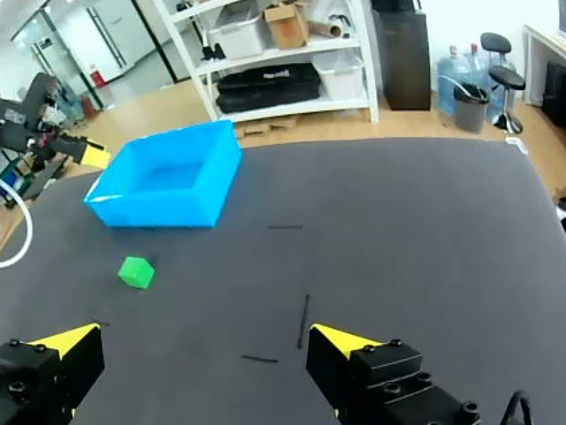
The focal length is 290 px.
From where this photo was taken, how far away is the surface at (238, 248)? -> Around 34.7 centimeters.
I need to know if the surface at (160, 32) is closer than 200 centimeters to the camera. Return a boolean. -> False
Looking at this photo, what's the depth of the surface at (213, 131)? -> Around 44.0 centimeters.
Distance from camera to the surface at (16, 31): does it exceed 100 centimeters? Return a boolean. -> True
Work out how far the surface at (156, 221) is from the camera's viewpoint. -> Around 38.8 centimeters.
